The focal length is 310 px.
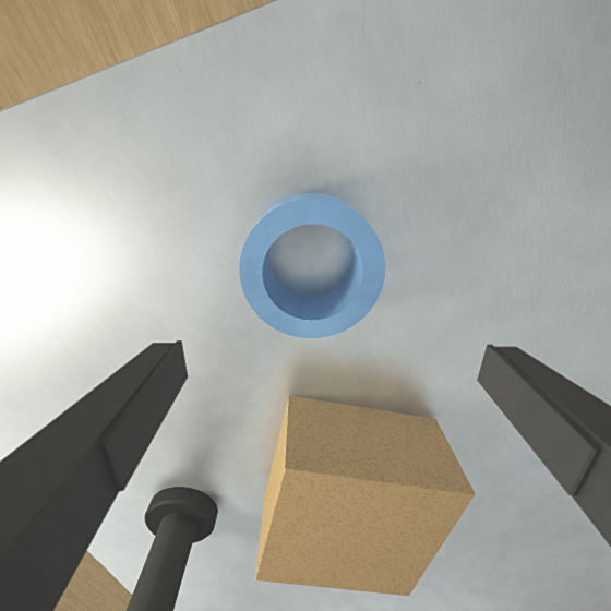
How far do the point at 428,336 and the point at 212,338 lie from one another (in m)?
0.217

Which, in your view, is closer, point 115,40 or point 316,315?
point 316,315

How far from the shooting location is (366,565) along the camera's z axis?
1.053 feet

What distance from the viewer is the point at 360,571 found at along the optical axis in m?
0.325

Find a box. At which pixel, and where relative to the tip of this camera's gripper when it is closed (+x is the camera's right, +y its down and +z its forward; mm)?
(358, 499), offset (37, 153, 171)

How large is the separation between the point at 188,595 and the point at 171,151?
2.152 feet

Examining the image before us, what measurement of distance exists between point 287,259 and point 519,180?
202mm

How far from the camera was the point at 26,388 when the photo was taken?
0.337 m

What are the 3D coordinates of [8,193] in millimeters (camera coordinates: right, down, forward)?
(-243, -91, 256)

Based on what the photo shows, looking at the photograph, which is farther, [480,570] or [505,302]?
[480,570]

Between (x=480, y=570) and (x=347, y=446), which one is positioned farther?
(x=480, y=570)

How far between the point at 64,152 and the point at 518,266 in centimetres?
39.3

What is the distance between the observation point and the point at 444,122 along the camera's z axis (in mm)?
238

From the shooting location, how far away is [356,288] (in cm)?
25.0

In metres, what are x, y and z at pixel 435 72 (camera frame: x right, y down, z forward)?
(0.094, -0.167, 0.225)

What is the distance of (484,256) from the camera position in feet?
0.926

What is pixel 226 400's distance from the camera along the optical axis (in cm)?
34.7

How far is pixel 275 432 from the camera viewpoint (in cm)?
36.7
